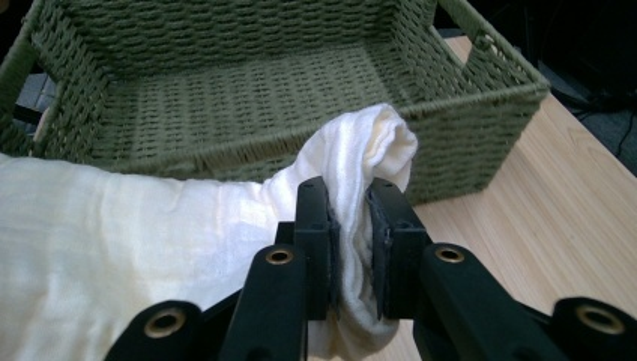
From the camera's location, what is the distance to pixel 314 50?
1.425ft

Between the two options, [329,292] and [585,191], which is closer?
[329,292]

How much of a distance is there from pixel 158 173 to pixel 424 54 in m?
0.311

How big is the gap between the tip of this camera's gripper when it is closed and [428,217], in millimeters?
203

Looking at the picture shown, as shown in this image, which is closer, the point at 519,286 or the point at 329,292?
the point at 329,292

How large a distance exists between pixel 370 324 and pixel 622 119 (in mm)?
1714

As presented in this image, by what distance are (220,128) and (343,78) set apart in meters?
0.162

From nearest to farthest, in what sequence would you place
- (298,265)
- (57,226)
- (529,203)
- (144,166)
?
(298,265)
(57,226)
(144,166)
(529,203)

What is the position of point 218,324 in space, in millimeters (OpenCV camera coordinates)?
(-19, 27, 62)

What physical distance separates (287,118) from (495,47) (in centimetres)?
20.9

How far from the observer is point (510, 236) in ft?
0.921

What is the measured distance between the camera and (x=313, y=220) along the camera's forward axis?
0.075 m

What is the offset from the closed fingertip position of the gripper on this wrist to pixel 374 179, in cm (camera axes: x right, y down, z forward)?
(0.8, -0.7, -1.5)

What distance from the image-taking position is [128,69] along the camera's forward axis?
1.295 feet

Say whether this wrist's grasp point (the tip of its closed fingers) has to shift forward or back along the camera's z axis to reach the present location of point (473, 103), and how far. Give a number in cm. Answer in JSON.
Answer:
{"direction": "forward", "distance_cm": 10.3}

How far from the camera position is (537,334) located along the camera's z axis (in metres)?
0.047

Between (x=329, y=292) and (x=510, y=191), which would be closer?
(x=329, y=292)

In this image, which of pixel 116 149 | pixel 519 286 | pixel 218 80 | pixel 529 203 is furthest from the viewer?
pixel 218 80

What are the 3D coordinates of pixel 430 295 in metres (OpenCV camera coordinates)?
(0.022, 0.023, 0.064)

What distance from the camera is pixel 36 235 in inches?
3.55

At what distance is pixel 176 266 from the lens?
92 millimetres

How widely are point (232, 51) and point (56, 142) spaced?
0.709 ft

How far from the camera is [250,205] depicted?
101 millimetres

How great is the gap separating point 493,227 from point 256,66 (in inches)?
12.94

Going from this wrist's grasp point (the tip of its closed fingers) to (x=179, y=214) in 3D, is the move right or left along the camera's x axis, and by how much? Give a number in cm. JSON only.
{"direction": "left", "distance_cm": 5.1}

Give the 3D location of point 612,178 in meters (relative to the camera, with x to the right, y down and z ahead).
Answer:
(0.285, -0.002, 0.314)

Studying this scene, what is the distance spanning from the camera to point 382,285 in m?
0.077
